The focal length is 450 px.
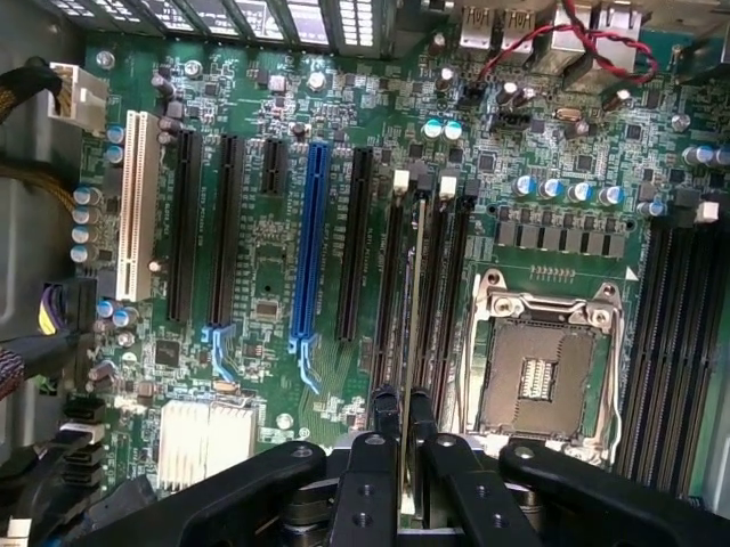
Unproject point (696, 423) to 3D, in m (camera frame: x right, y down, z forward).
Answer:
(0.163, 0.071, 0.217)

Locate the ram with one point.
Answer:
(412, 295)

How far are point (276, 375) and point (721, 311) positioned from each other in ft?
0.71

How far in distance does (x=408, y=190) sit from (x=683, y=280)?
0.452 ft

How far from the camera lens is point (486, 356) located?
0.714ft

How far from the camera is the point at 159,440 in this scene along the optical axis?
22.7 cm

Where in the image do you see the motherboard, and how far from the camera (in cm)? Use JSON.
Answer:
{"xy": [262, 286], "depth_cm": 21.8}

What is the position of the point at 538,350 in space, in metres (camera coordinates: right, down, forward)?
(0.084, 0.035, 0.216)

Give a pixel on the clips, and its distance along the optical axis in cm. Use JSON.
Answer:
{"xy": [447, 181], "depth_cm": 19.3}

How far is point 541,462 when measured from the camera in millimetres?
99

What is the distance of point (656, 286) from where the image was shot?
0.21m

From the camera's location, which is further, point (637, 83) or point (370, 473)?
point (637, 83)

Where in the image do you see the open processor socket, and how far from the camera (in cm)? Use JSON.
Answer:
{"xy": [548, 369], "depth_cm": 21.7}

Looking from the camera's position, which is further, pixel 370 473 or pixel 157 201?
pixel 157 201

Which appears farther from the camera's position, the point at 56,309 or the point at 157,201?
the point at 157,201

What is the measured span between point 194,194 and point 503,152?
14.6 cm

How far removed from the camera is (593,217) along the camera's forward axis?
0.690 feet

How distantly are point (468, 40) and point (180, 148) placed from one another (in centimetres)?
13.5

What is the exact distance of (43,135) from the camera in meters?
0.20

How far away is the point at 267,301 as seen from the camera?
21.9 centimetres

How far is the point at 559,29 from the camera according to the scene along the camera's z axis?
16.8 centimetres
